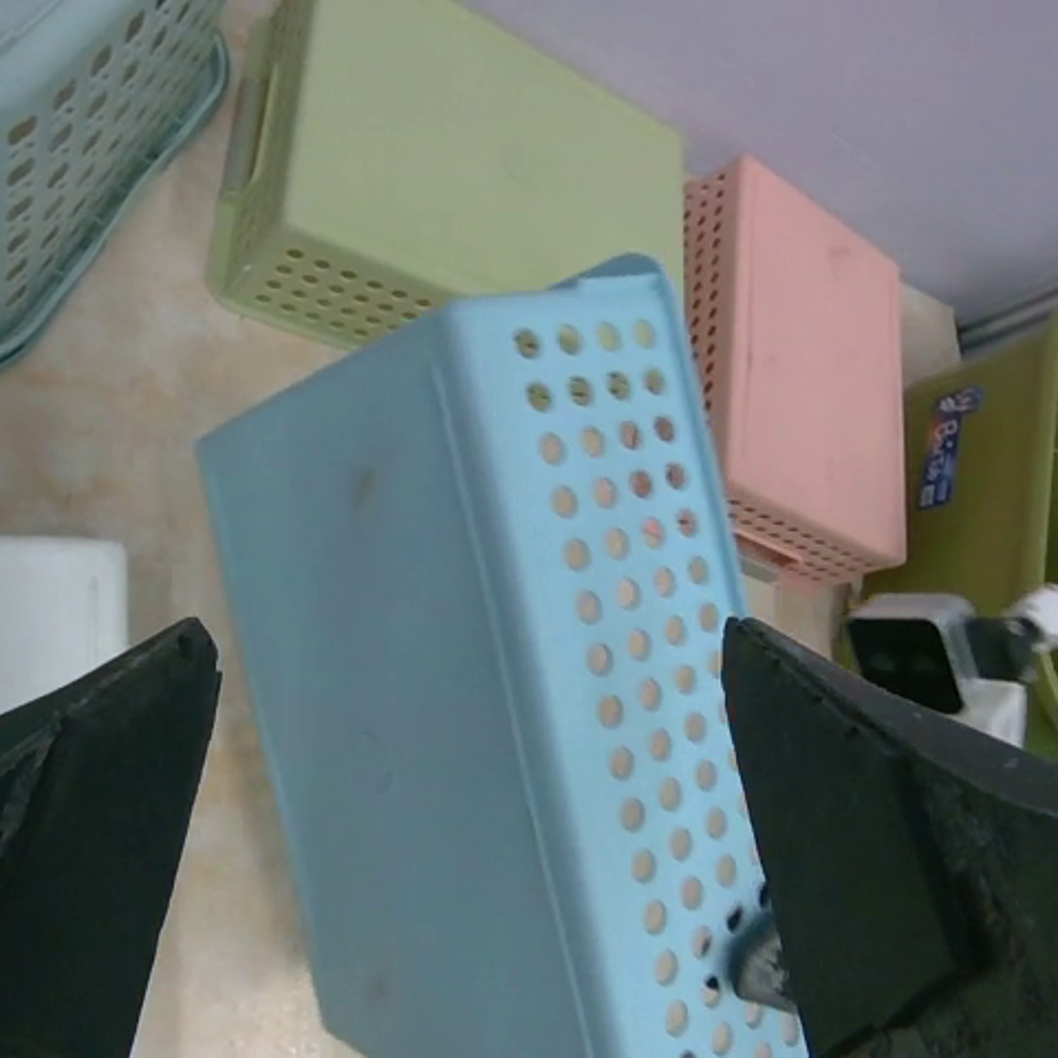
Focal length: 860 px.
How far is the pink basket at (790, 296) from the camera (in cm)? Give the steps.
Actual size ≈ 29.7 cm
Edge pixels: (788, 184), (802, 576)
Size in pixels = √((802 − 788)² + (576 − 184)²) = 392 px
Depth = focal length × actual size ÷ size in pixels = 860 × 29.7 ÷ 392 = 65.2 cm
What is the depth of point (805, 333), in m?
0.617
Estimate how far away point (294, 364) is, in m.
0.490
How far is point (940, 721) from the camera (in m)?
0.095
